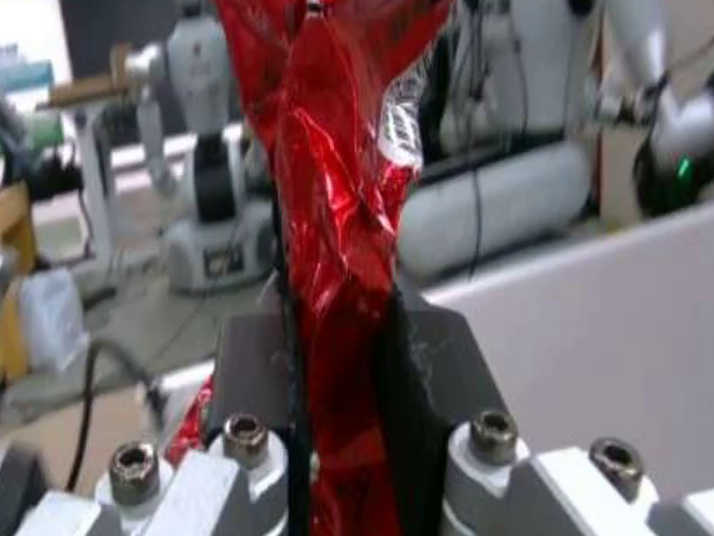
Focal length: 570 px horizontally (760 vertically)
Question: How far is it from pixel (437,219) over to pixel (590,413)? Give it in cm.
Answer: Close to 57.7 cm.

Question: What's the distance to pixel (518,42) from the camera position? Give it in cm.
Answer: Estimated at 134.7 cm.

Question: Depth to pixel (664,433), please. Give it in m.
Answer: About 0.819 m.

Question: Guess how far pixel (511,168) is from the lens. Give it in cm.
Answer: 134.7 cm, roughly.

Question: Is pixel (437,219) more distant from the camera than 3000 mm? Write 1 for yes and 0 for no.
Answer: 0

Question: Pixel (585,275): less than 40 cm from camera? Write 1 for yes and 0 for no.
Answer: 0

